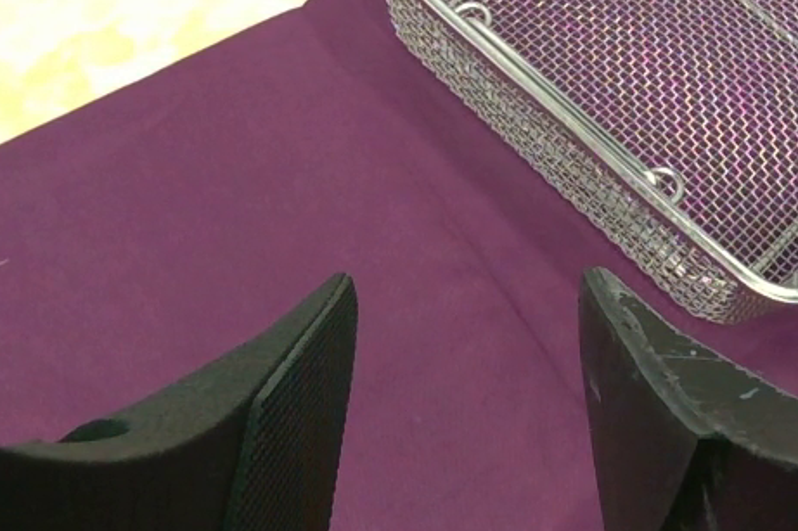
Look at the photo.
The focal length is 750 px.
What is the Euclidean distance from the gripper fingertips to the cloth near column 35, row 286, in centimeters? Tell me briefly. Approximately 26.1 cm.
